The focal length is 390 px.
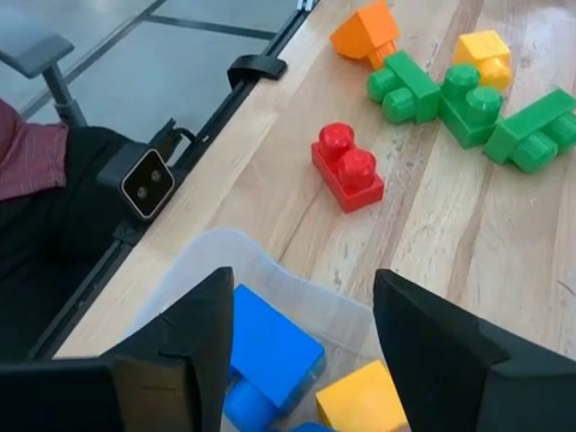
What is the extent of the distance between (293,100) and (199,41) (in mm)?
1834

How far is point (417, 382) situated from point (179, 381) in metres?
0.05

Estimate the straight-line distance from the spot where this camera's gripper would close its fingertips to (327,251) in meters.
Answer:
0.17

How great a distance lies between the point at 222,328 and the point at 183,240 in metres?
0.22

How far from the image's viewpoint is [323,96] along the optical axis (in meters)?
0.37

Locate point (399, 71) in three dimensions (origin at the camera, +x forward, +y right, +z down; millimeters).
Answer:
(334, 94, -123)

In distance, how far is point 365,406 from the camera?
187mm

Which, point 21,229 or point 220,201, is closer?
point 220,201

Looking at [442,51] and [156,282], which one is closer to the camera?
[156,282]

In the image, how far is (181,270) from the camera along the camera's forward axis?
277 millimetres

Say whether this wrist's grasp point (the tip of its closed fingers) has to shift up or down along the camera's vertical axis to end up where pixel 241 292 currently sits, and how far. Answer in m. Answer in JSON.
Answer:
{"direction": "down", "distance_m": 0.026}

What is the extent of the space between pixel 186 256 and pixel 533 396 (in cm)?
25.6

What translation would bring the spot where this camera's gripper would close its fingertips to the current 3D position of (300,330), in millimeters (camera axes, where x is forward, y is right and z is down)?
(101, 1, 43)

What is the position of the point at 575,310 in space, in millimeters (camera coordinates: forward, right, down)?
(238, 172, 57)

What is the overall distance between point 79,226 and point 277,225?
0.42m

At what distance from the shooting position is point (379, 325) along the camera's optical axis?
0.328 feet

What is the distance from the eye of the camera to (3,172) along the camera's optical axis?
56.8 cm

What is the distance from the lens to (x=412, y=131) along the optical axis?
335mm

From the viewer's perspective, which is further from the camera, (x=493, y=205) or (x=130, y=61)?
(x=130, y=61)

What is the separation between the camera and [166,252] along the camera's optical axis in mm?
293

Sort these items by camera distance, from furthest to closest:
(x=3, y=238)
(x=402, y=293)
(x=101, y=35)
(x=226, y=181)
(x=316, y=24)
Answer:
(x=101, y=35), (x=3, y=238), (x=316, y=24), (x=226, y=181), (x=402, y=293)

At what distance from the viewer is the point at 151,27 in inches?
82.87

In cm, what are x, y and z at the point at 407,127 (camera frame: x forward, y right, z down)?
(33.8, 10.2, -7.6)

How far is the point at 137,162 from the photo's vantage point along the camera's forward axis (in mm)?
277

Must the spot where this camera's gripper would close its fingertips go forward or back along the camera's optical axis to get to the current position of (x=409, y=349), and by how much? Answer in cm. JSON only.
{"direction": "back", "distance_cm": 2.5}

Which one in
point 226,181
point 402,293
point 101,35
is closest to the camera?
point 402,293

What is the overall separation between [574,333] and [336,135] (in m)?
0.19
